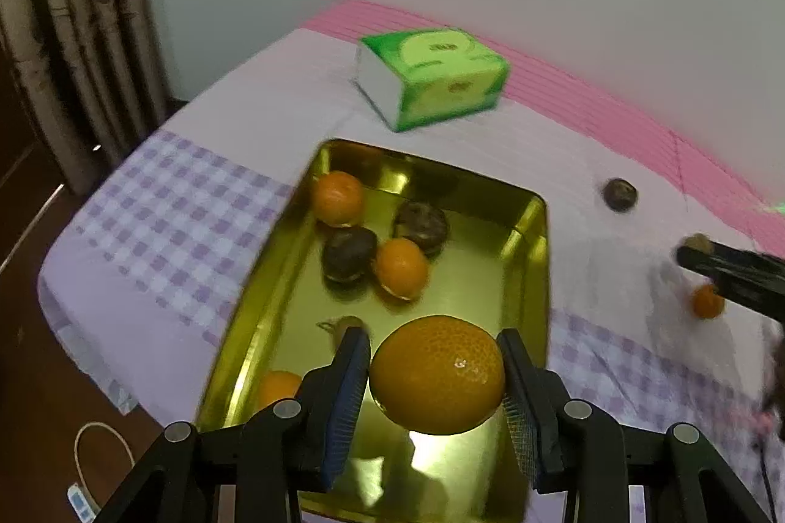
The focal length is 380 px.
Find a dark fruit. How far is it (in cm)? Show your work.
Position in the image: (423, 224)
Edges: (396, 212), (447, 238)
Apparent size = sqrt((447 - 396)**2 + (238 - 212)**2) = 57 px
Physical size ~ 4.1 cm
Distance from the camera = focal length * physical size / apparent size = 380 * 4.1 / 57 = 27.3 cm
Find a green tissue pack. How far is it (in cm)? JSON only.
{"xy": [420, 77], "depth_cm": 31.6}
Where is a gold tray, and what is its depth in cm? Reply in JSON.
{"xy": [451, 486], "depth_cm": 19.6}
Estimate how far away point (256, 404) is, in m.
0.198
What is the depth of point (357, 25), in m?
0.477
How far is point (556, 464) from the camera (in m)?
0.065
